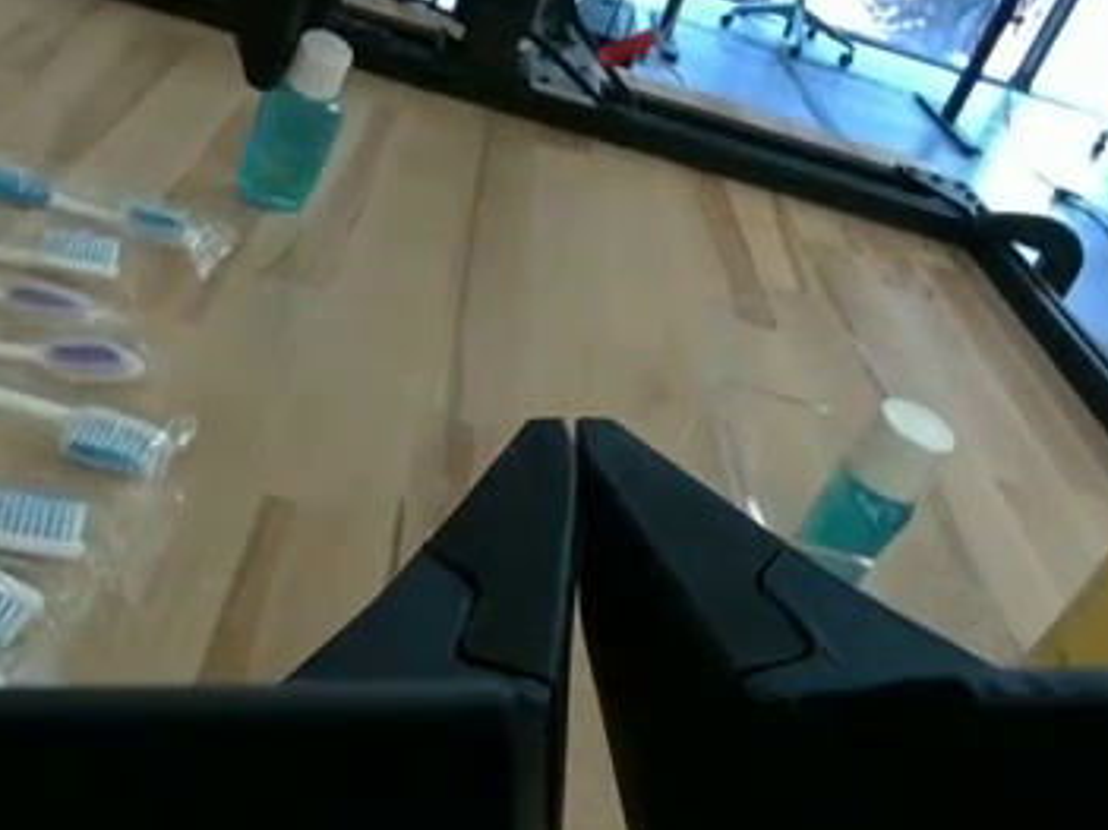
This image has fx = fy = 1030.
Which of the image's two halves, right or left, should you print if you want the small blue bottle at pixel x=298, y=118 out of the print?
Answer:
Right.
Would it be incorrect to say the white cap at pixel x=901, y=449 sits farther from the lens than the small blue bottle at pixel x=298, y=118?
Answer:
Yes.
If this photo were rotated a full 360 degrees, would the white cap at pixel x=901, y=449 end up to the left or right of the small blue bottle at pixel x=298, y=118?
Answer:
Right.
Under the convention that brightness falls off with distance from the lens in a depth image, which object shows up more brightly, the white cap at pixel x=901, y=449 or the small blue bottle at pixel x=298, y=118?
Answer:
The white cap.
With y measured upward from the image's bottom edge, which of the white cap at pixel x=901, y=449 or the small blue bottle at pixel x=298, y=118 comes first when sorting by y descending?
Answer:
The small blue bottle.
